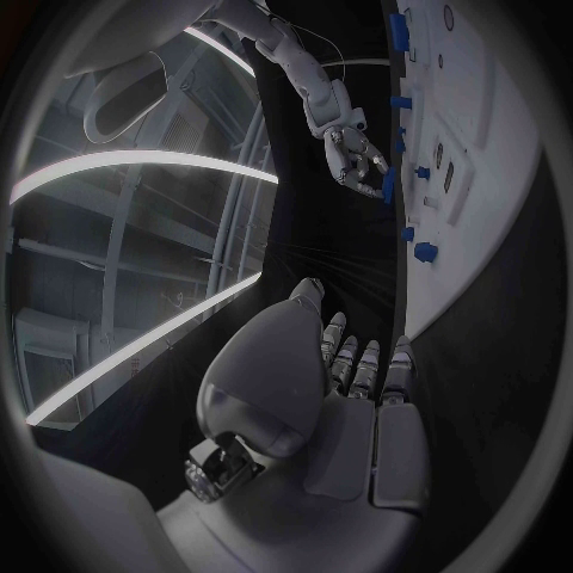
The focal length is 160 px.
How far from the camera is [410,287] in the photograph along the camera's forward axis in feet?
0.710

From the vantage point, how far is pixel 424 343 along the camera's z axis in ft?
0.475

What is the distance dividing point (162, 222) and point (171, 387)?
1776mm

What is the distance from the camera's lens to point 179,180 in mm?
1801

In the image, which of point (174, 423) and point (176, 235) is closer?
point (174, 423)

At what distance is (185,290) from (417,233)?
8.591ft

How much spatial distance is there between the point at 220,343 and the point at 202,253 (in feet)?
5.896

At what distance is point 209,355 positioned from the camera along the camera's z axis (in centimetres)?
85.0

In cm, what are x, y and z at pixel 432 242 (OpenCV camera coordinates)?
(16.8, -4.3, 14.4)

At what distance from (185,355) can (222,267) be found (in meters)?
1.592

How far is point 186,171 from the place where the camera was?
184.6 cm

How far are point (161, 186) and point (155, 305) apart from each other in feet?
4.253

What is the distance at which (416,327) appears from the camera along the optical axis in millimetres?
168

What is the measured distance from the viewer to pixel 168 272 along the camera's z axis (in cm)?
187.7

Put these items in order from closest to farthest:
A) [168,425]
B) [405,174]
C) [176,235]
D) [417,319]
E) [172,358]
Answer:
[417,319] < [405,174] < [168,425] < [172,358] < [176,235]

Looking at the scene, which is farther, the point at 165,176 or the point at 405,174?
the point at 165,176

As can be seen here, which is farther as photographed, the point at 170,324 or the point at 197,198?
the point at 197,198

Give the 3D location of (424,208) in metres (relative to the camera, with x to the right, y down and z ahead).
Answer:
(0.192, -0.092, 0.173)

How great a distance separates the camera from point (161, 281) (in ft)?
5.976

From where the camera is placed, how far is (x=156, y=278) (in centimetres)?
175.8

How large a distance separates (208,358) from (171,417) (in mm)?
340

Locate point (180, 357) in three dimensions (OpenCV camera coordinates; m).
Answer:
(-0.641, 0.323, 0.797)

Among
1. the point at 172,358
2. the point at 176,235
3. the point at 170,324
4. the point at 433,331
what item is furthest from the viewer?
the point at 176,235
